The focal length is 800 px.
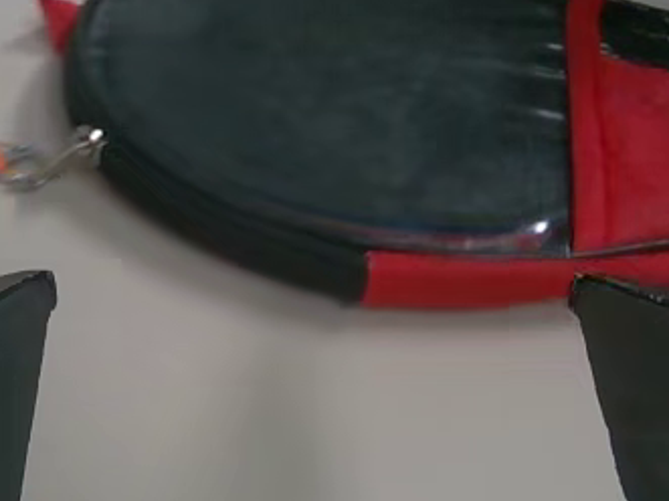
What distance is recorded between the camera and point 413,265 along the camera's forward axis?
7.82 inches

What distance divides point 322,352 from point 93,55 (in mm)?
116

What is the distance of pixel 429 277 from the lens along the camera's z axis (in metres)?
0.199

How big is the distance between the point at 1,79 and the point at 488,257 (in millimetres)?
172

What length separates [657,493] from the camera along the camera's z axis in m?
0.085

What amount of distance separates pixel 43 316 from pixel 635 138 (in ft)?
0.651

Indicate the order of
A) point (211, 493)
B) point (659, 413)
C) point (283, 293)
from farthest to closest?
point (283, 293)
point (211, 493)
point (659, 413)

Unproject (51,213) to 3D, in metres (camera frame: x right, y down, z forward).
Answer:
(-0.080, -0.011, 0.223)

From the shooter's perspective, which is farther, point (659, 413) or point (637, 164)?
point (637, 164)

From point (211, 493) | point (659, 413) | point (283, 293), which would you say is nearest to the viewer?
point (659, 413)

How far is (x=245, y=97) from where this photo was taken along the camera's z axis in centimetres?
24.1

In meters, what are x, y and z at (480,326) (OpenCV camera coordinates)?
(0.039, 0.020, 0.220)

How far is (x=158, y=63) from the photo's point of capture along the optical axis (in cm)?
24.5

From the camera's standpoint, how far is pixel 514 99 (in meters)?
0.257

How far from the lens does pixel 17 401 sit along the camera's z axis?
0.278 ft

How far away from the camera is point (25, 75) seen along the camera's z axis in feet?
0.872

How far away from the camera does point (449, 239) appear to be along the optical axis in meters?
0.208

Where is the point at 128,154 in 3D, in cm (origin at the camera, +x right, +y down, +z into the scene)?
(-5.5, -2.6, 21.3)

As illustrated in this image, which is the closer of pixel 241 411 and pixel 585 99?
pixel 241 411

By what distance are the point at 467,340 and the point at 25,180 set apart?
0.132 m

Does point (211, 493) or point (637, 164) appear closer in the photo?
point (211, 493)

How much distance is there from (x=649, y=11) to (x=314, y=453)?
0.682ft

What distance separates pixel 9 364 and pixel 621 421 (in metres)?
0.068
